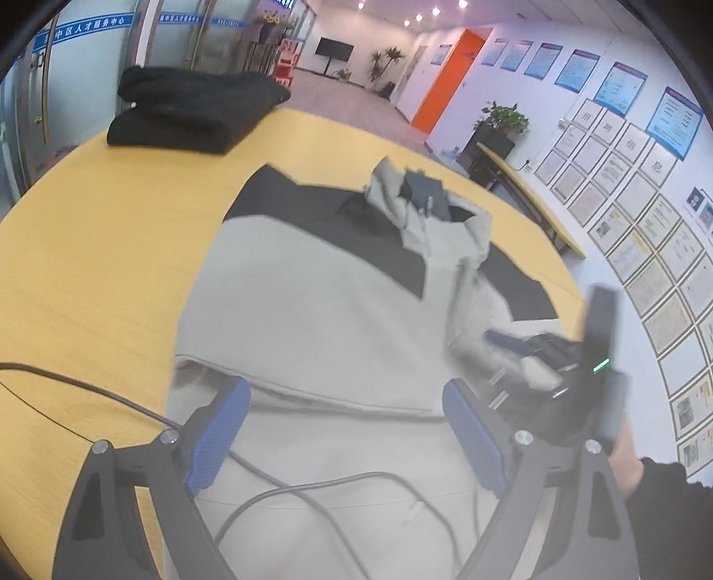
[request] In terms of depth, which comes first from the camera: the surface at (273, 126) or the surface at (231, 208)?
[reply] surface at (231, 208)
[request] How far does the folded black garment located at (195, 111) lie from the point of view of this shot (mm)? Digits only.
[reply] 325
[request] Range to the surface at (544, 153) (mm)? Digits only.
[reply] 1634
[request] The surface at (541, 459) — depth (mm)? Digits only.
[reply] 55
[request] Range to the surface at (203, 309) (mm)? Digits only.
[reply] 181
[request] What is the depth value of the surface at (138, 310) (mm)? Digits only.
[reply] 189
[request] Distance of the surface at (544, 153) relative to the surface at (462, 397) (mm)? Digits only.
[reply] 2653
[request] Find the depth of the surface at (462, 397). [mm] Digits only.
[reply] 93
